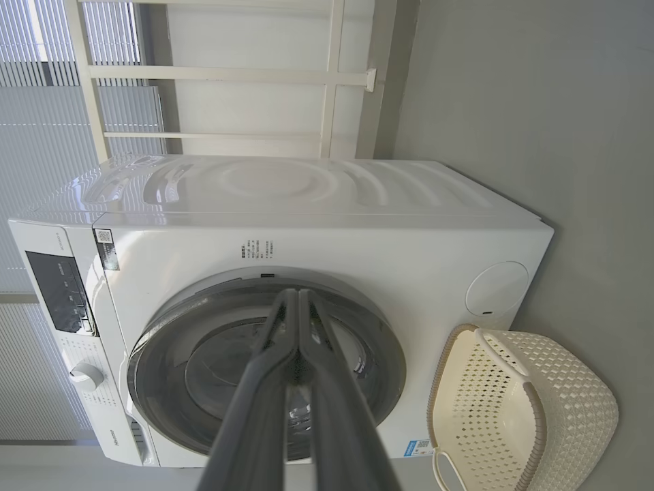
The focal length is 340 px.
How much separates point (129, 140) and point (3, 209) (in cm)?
58.5

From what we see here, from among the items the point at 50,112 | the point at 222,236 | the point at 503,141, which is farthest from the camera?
the point at 50,112

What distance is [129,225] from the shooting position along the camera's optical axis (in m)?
0.42

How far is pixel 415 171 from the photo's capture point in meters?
0.69

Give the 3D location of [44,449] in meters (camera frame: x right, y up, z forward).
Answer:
(-1.661, -1.211, 1.759)

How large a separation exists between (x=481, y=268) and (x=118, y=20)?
3.918 feet

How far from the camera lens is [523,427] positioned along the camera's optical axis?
63.4 centimetres

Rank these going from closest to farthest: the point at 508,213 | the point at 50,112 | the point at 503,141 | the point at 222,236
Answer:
1. the point at 222,236
2. the point at 508,213
3. the point at 503,141
4. the point at 50,112

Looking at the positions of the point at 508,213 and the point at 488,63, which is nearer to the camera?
the point at 508,213

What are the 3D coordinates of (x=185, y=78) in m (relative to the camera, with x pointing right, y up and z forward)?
(-0.445, 0.531, 1.012)

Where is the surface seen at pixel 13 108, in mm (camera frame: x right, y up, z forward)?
(-1062, 469, 995)

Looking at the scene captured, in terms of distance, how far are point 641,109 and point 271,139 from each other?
101.0cm

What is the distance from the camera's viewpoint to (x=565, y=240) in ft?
1.81

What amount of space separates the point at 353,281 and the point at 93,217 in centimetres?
38.3

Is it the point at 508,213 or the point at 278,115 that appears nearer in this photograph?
the point at 508,213

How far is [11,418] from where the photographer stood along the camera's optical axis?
1.64m

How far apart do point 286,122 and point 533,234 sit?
924 millimetres

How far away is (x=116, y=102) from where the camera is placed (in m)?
1.06

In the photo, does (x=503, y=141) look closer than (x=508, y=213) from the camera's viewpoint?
No

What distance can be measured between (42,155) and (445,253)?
4.453 feet

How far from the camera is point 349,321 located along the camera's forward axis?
487 mm

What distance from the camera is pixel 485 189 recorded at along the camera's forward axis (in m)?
0.66

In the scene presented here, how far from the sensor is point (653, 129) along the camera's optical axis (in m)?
0.42
